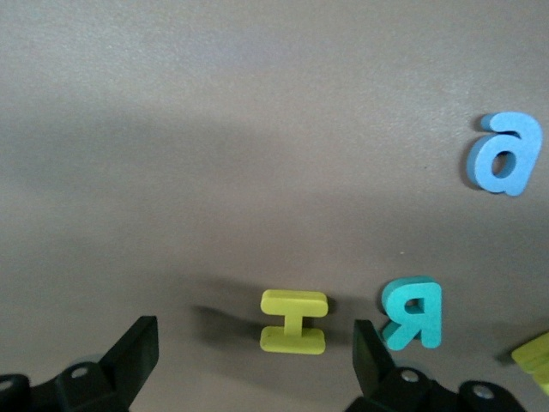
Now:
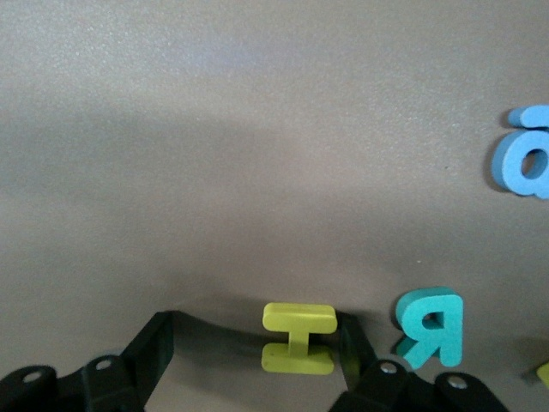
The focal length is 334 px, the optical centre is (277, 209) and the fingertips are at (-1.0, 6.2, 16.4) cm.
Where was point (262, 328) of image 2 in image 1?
[261, 311]
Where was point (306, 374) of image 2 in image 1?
[301, 354]
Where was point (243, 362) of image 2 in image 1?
[243, 342]
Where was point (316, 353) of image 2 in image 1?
[308, 334]
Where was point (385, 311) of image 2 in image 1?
[372, 297]
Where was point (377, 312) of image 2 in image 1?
[365, 298]
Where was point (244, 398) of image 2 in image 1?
[245, 376]
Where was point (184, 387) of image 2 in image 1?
[189, 366]
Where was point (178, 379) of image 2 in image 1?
[184, 359]
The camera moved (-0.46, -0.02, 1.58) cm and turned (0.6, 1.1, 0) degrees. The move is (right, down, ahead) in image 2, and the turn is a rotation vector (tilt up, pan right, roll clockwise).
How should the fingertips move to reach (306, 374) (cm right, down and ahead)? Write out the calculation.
Match in image 1: (301, 354)
Lens distortion: small
Corrected for the turn = (301, 354) rotated by (-0.6, -1.1, 0) degrees = (295, 358)
Shift in y = 358 - 374 = -16 px
Pixels from centre = 358 - 209 = 149 px
Depth = (focal length · move down - pixels from centre · move ahead) / shift = (334 · (-0.02) - 149 · 1.58) / (-16) = (-6.68 - 235.42) / (-16) = -242.1 / (-16) = 15.1 cm
Right of the camera = (x - centre x) · depth / focal length = (306 - 277) · 15.1 / 334 = 1.3 cm
Down from the camera = (y - centre y) · depth / focal length = (374 - 209) · 15.1 / 334 = 7.5 cm
From the fingertips = (right, down, depth) - fingertips = (1.3, 7.5, 15.1) - (-1.0, 6.2, 16.4) = (2.3, 1.3, -1.3) cm
If I closed now, would that point be between the fingertips? maybe
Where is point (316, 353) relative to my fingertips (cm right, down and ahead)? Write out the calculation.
Match in image 1: (308, 334)
Lens distortion: small
Corrected for the turn = (308, 334) rotated by (-0.6, -1.1, 0) degrees = (302, 338)
Shift in y = 338 - 353 = -15 px
Pixels from centre = 338 - 209 = 129 px
Depth = (focal length · move down - pixels from centre · move ahead) / shift = (334 · (-0.02) - 129 · 1.58) / (-15) = (-6.68 - 203.82) / (-15) = -210.5 / (-15) = 14.0 cm
Right of the camera = (x - centre x) · depth / focal length = (316 - 277) · 14.0 / 334 = 1.6 cm
Down from the camera = (y - centre y) · depth / focal length = (353 - 209) · 14.0 / 334 = 6.0 cm
From the fingertips = (right, down, depth) - fingertips = (1.6, 6.0, 14.0) - (-1.0, 6.2, 16.4) = (2.6, -0.2, -2.4) cm
If I closed now, would that point be between the fingertips? maybe
